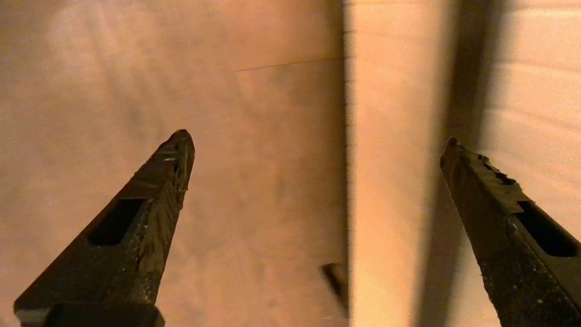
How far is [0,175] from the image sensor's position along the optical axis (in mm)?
352

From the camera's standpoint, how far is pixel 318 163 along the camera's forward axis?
46.9 centimetres

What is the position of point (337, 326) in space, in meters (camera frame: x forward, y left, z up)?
(0.620, -0.088, -0.309)

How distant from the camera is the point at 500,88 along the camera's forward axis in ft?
0.502

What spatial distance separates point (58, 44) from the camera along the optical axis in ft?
1.061

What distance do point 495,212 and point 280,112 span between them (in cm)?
35.0

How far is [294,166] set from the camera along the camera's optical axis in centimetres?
46.0

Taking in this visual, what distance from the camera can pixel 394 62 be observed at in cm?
23.2

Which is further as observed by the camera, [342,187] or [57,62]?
[342,187]

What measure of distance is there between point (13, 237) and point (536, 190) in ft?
1.640

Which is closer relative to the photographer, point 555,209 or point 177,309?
point 555,209

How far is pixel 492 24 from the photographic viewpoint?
0.149 metres

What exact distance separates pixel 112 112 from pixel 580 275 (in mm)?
400

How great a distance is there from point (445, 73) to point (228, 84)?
0.264 meters

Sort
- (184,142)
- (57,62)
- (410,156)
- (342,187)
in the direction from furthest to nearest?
(342,187) → (57,62) → (410,156) → (184,142)

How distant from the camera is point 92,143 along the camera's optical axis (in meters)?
0.369

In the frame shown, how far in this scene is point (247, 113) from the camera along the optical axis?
0.411m

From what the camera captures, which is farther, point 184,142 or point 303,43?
point 303,43

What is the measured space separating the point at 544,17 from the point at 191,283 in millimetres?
494

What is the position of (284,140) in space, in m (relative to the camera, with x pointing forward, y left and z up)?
(0.441, 0.009, 0.030)

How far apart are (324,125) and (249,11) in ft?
0.558

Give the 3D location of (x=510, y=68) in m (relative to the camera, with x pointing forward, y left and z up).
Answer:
(0.146, -0.097, 0.042)

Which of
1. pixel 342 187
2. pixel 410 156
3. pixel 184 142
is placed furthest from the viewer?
pixel 342 187
